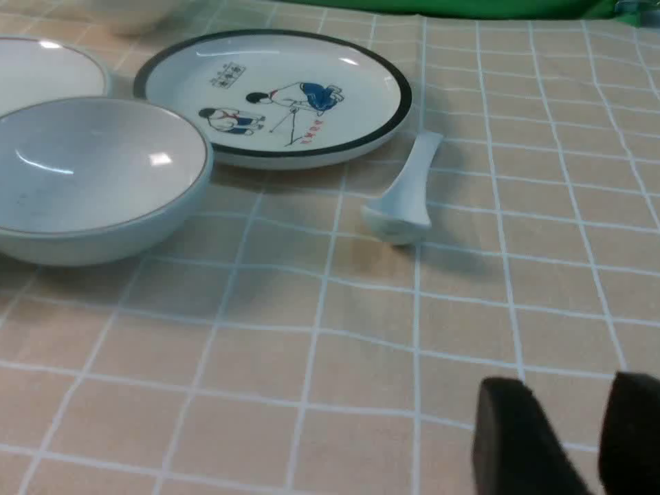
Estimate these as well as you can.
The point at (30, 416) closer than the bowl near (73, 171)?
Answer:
yes
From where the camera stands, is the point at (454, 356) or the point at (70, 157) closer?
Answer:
the point at (454, 356)
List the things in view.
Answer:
Bowls, a decorated plate, a white spoon, a checked tablecloth, green material, black gripper fingers
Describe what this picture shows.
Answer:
White bowls, a dark-rimmed plate with drawn figures and a white spoon sit on a beige cloth with a pale grid pattern, with dark gripper fingers at the lower right.
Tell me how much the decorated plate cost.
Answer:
I can't tell the plate's price from the photo.
